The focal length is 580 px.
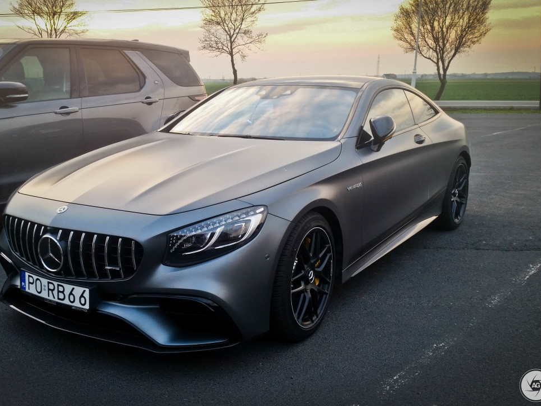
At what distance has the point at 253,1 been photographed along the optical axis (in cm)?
5015

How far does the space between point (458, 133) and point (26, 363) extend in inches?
174

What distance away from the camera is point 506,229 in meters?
5.83

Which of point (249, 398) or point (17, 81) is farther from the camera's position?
point (17, 81)

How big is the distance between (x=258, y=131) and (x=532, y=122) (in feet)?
61.8

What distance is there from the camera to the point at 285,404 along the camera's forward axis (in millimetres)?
2743

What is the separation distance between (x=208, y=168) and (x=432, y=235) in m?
3.06

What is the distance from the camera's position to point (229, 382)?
9.70 feet

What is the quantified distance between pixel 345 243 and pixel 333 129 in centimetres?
83

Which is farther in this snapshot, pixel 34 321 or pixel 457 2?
pixel 457 2

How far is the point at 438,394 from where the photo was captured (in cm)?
284

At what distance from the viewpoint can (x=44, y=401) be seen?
8.91 feet

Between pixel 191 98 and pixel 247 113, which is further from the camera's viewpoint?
pixel 191 98

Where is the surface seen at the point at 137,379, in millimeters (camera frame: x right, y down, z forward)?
(-684, 904, 2953)

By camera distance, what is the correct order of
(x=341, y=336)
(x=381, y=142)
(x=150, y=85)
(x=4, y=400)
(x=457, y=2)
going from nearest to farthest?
(x=4, y=400) → (x=341, y=336) → (x=381, y=142) → (x=150, y=85) → (x=457, y=2)

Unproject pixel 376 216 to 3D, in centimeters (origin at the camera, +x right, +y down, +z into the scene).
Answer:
(73, 10, 406)

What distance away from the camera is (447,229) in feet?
18.9

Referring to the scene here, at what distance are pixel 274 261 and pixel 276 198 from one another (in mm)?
347

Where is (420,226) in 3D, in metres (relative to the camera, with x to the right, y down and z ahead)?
(1.25, 0.20, 4.92)

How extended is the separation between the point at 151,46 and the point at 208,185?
166 inches

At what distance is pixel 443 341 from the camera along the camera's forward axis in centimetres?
341

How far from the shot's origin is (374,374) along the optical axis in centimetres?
303

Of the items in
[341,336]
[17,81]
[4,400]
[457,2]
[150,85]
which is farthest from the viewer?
[457,2]
